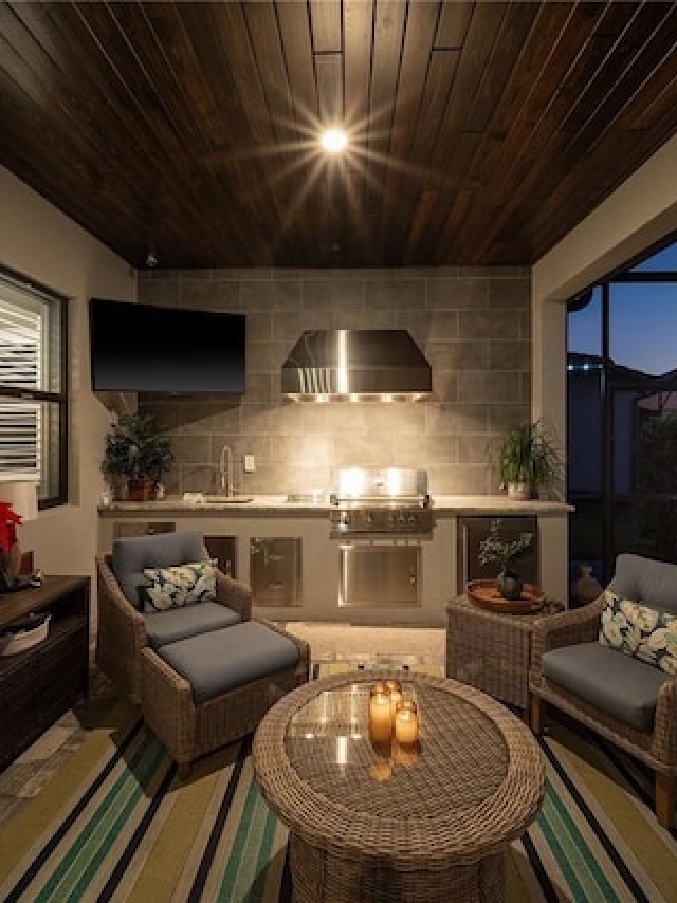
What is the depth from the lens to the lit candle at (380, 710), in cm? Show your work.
Edges: (379, 684), (381, 744)
Real span across the view: about 20.5 cm
Span in pixels = sqrt((381 - 379)^2 + (744 - 684)^2) = 60 px
Focal length: about 480 px
Distance = focal length * real span / span in pixels = 480 * 20.5 / 60 = 164.0 cm
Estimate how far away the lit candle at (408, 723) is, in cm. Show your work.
Edges: (406, 699), (406, 748)
Real span across the view: about 16.2 cm
Span in pixels = 748 - 699 = 49 px
Distance = focal length * real span / span in pixels = 480 * 16.2 / 49 = 158.7 cm
